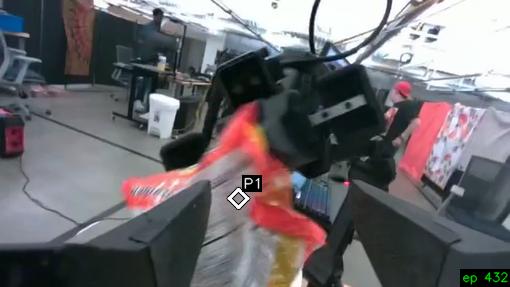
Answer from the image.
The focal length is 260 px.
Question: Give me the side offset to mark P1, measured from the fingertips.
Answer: Should be 19 millimeters to the left.

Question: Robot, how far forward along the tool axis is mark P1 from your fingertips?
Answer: Mark P1: 15 millimeters.

